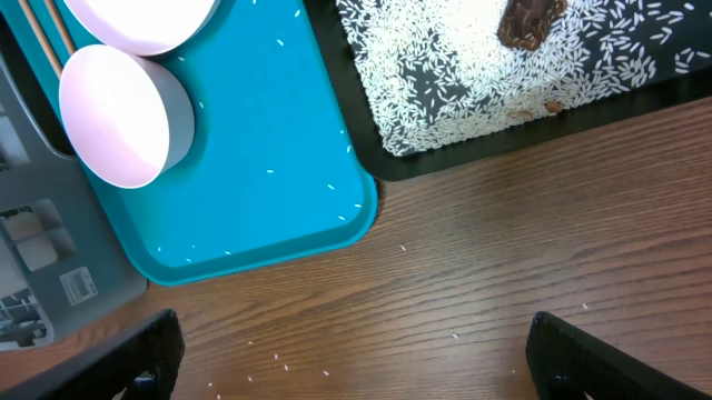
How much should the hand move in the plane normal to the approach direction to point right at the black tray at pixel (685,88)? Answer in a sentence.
19.5 centimeters right and 4.3 centimeters up should do it.
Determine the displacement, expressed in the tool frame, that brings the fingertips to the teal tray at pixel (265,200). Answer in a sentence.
The hand-frame displacement from the fingertips to the teal tray at pixel (265,200) is 8.3 centimeters left, 7.0 centimeters down and 23.2 centimeters forward.
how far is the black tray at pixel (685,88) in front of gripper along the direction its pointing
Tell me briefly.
14.9 centimeters.
